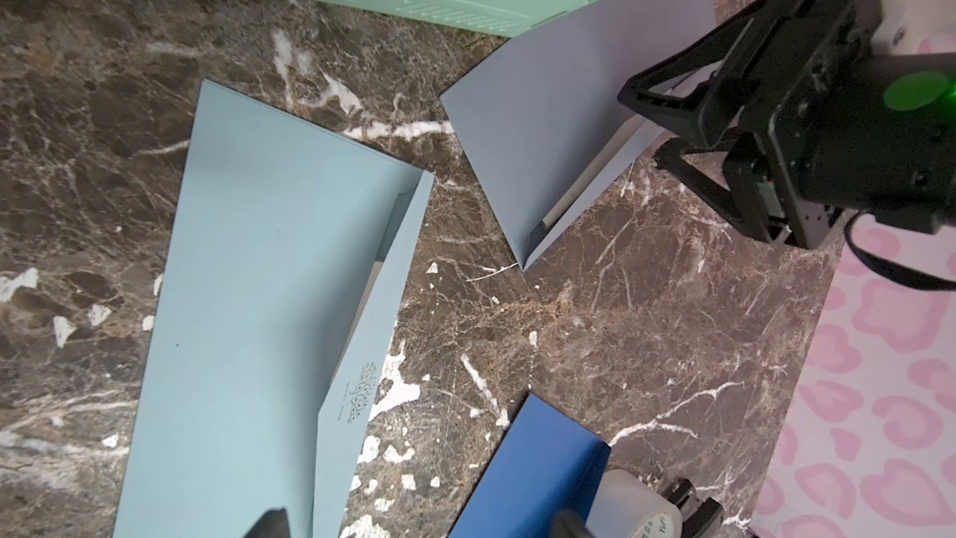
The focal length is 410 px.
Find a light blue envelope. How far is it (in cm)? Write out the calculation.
Position in the image: (299, 217)
Edge pixels: (152, 338), (377, 382)
Apparent span = √((377 − 152)² + (382 − 338)²) = 229 px
Physical span ≈ 10.3 cm
Distance from the camera = focal length × physical span ÷ apparent span = 410 × 10.3 ÷ 229 = 18.4 cm
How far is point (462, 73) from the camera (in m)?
0.213
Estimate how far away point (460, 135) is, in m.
0.220
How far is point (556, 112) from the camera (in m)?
0.245
